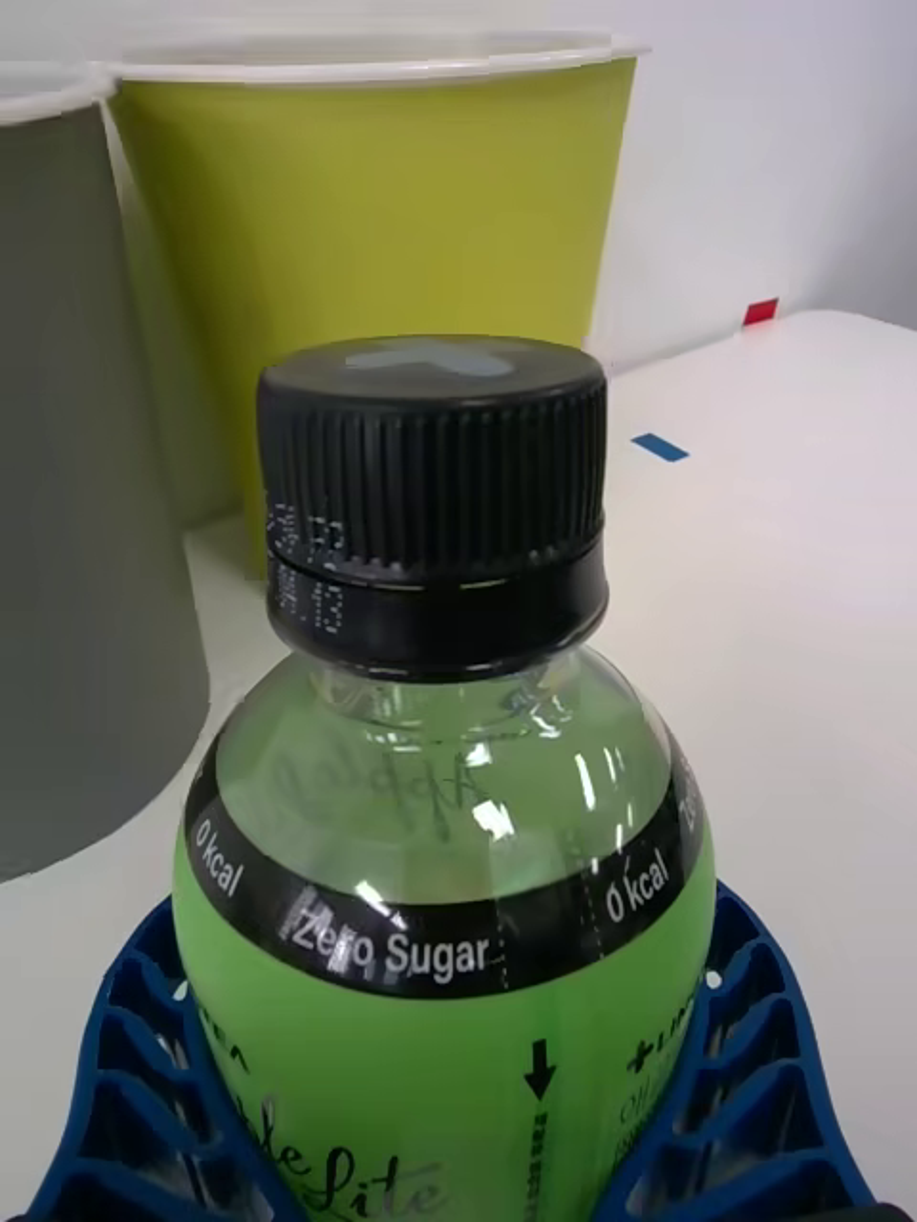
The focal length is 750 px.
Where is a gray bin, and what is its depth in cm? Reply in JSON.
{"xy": [104, 673], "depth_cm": 25.2}
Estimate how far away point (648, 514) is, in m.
0.45
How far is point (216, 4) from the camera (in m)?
0.32
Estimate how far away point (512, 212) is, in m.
0.25
